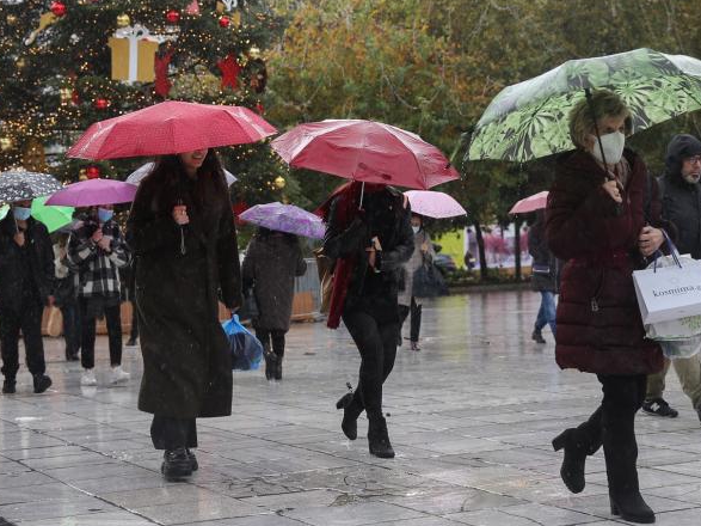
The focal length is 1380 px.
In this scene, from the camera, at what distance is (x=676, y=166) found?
364 inches

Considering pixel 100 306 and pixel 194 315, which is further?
pixel 100 306

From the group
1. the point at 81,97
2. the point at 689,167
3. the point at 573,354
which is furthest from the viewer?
the point at 81,97

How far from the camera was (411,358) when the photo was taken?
53.5 ft

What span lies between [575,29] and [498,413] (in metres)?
28.0

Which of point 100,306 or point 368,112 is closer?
point 100,306

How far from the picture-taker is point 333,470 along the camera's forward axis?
776 centimetres

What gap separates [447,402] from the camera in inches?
442

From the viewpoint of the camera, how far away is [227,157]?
22.9m

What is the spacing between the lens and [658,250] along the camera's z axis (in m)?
6.24

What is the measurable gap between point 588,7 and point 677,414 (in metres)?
28.1

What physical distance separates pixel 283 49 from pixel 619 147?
30.2 meters

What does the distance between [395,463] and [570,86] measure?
293 centimetres

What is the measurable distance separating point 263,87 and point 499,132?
17361 millimetres

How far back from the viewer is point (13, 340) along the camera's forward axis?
1283cm

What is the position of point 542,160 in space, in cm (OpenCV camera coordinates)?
(525, -279, 3746)

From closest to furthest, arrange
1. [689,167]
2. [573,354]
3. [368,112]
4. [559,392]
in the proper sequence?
[573,354] < [689,167] < [559,392] < [368,112]

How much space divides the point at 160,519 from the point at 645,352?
2.34m

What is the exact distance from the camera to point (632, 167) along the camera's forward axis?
624cm

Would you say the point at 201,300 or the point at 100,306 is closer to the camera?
the point at 201,300

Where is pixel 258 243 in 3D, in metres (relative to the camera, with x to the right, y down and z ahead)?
(-0.97, -0.21, 14.54)

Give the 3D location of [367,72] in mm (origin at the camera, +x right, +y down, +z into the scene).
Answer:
(433, -4937, 35593)

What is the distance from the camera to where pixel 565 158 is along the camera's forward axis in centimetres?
621
